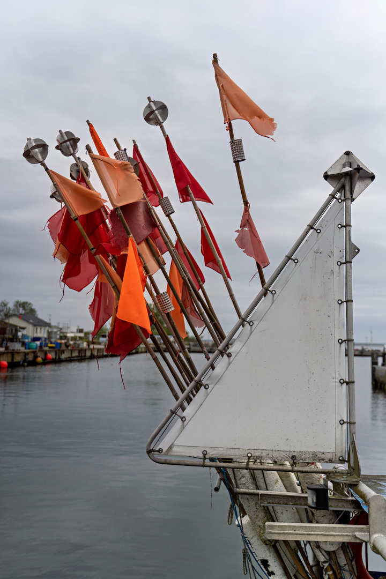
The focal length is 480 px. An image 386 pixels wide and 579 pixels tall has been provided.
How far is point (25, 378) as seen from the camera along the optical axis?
54.5 meters

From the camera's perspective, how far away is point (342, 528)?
4492 millimetres

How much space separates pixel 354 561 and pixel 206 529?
9939 mm

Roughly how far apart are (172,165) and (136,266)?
101 inches

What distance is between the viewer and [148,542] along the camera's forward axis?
1310cm

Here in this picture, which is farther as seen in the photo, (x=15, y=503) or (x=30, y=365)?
(x=30, y=365)

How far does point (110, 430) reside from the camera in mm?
28469

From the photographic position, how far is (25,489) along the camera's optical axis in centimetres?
1714

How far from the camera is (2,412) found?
32.9 m

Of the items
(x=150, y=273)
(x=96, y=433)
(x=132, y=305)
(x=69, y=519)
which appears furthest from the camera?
(x=96, y=433)

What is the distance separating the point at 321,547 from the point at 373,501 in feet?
3.28

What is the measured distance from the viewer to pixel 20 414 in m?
32.7

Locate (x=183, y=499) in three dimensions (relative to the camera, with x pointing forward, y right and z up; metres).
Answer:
(16.47, -0.34, -7.20)

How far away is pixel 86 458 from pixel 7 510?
6665 millimetres

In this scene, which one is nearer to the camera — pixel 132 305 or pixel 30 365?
pixel 132 305

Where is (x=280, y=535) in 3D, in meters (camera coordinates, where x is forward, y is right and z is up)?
(4.43, 0.81, -2.27)

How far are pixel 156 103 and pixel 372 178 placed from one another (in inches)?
137

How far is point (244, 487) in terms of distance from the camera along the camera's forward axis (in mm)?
5660

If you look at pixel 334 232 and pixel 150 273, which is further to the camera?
pixel 150 273

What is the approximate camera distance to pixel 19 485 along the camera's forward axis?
1755 centimetres

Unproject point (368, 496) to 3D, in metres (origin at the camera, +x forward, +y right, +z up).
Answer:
(4.57, 1.67, -1.97)

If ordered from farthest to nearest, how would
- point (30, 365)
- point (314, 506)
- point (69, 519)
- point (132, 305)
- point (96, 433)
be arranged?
point (30, 365) → point (96, 433) → point (69, 519) → point (132, 305) → point (314, 506)

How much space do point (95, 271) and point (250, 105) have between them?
11.5 ft
